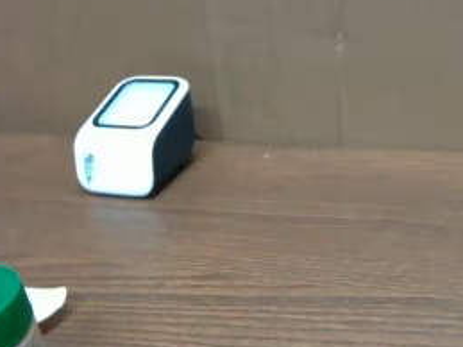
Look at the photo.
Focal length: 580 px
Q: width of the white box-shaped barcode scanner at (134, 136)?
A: Approximately 117 mm
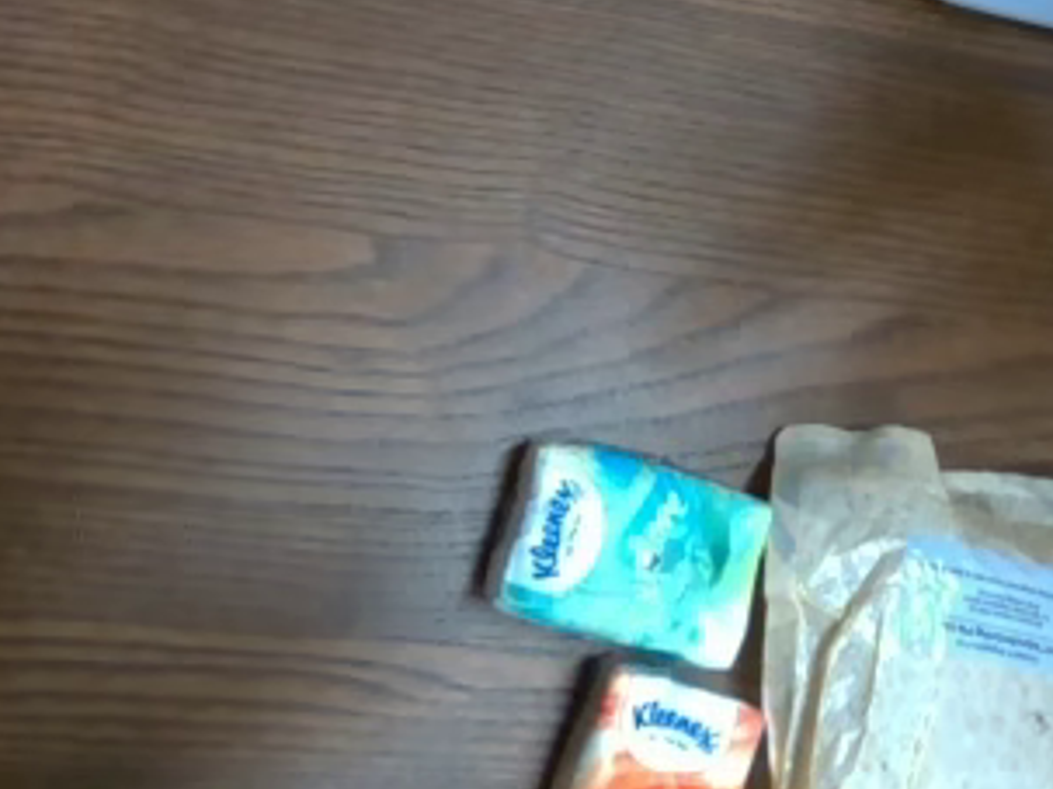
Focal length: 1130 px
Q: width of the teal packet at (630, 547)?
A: Approximately 53 mm
